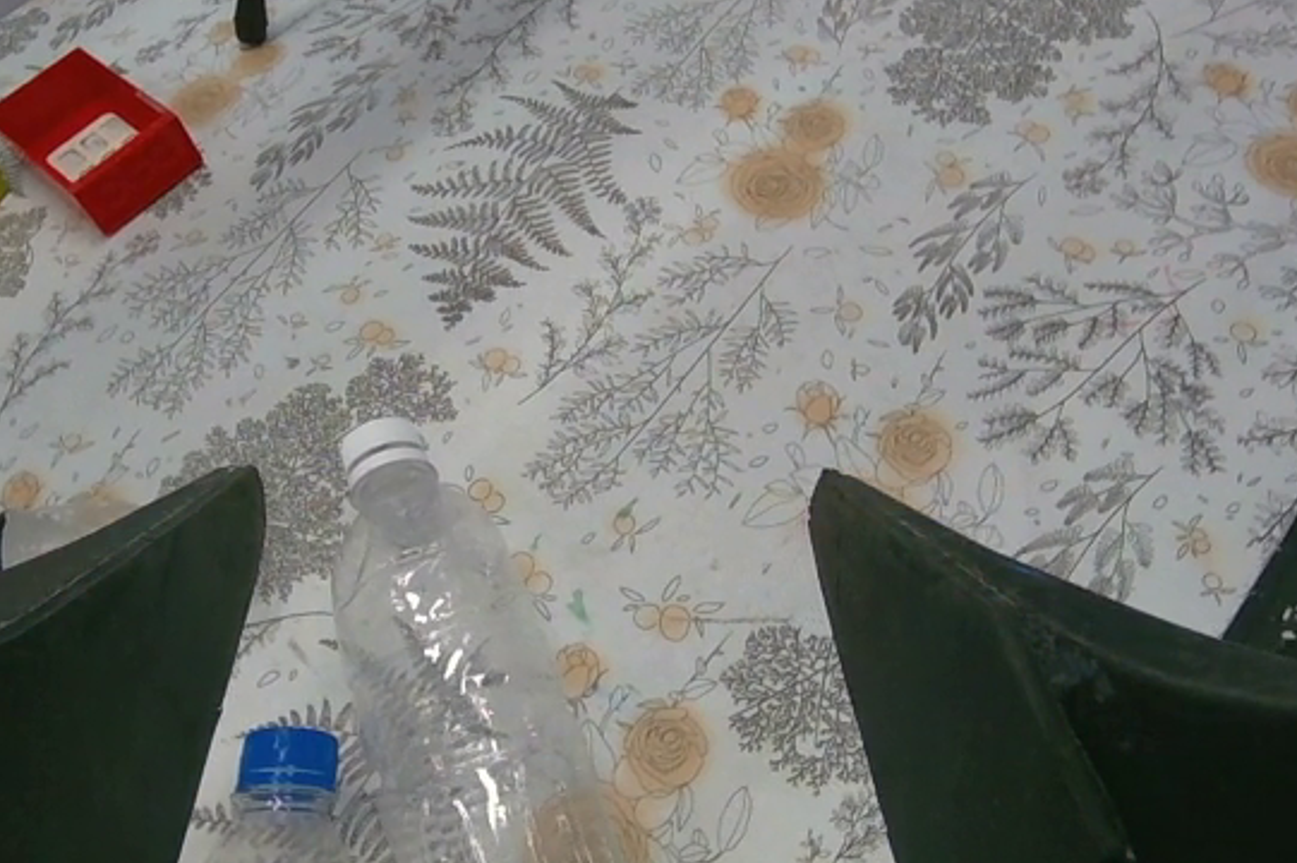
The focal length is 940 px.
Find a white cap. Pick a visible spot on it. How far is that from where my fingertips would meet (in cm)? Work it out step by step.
Where the fingertips would meet: at (538, 494), depth ≈ 14.9 cm
White cap: at (382, 442), depth ≈ 33.5 cm
Ahead = object depth - fingertip depth = 33.5 - 14.9 = 18.6 cm
Right of the fingertips ≈ -5.7 cm
Down from the fingertips ≈ 0.4 cm
Distance = sqrt(ahead^2 + right^2 + down^2) = sqrt(18.6^2 + (-5.7)^2 + 0.4^2) = 19.5 cm
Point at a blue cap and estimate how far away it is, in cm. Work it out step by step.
Location: (281, 756)
Edges: (240, 758), (336, 758)
Span in the image = 336 - 240 = 96 px
Physical span ≈ 2.9 cm
Distance = focal length * physical span / span in the image = 940 * 2.9 / 96 = 28.4 cm
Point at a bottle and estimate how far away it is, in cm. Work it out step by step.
Location: (504, 837)
Edges: (361, 731), (555, 668)
Span in the image = sqrt((555 - 361)^2 + (731 - 668)^2) = 204 px
Physical span ≈ 6.9 cm
Distance = focal length * physical span / span in the image = 940 * 6.9 / 204 = 31.8 cm
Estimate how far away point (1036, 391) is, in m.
0.36
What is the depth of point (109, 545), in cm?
10.8
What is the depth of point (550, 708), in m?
0.32
